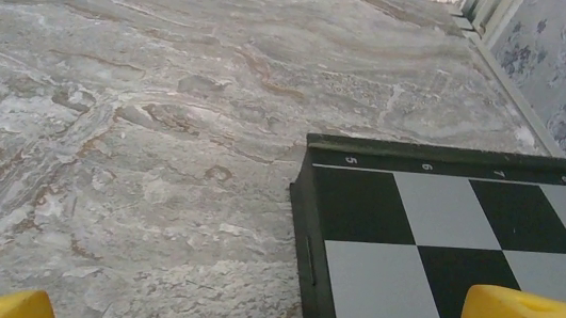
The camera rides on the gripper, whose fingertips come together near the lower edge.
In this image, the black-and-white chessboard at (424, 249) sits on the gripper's right.
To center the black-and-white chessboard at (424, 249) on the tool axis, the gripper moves 70 mm right and 38 mm down.
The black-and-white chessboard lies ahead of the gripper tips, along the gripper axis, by 69 mm.
